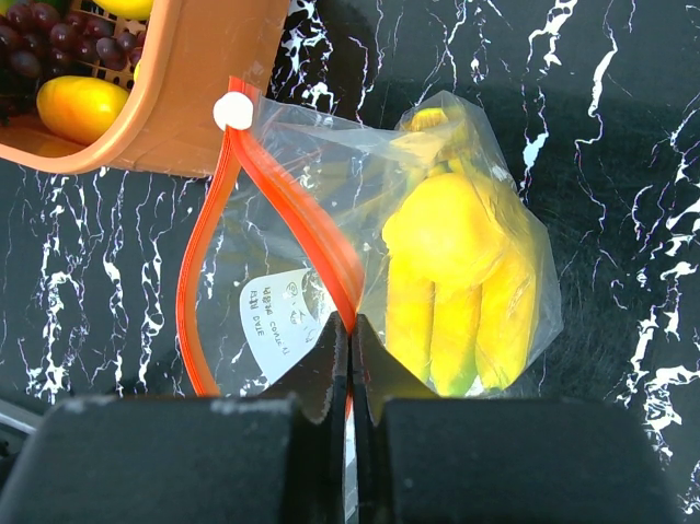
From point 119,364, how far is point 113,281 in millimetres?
92

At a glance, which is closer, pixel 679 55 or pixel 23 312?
pixel 679 55

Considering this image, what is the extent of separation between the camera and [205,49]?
279 millimetres

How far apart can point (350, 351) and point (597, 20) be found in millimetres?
342

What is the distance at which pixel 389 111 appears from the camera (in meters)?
0.367

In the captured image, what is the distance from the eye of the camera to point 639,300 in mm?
313

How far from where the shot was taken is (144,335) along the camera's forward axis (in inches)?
18.06

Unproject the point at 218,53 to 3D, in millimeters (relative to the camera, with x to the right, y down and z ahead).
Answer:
(-90, -143, 293)

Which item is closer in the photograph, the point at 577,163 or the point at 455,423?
the point at 455,423

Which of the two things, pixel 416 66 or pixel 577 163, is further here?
pixel 416 66

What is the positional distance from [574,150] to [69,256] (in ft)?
1.718

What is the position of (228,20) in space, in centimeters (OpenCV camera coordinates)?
(-8.3, -16.5, 29.2)

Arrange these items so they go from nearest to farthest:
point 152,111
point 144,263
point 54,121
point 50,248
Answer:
point 152,111, point 54,121, point 144,263, point 50,248

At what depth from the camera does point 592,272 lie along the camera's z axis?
32.3cm

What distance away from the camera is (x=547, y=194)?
33.1cm

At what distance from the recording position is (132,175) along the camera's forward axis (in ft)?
1.495

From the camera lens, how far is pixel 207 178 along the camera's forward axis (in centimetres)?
42.7

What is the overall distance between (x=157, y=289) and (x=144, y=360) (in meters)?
0.080

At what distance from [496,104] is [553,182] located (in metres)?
0.076

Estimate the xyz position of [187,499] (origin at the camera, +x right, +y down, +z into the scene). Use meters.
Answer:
(-0.011, 0.017, 0.030)

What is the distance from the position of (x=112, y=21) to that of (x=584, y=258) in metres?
0.490

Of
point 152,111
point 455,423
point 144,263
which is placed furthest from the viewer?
point 144,263

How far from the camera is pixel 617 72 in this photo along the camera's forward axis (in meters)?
0.313
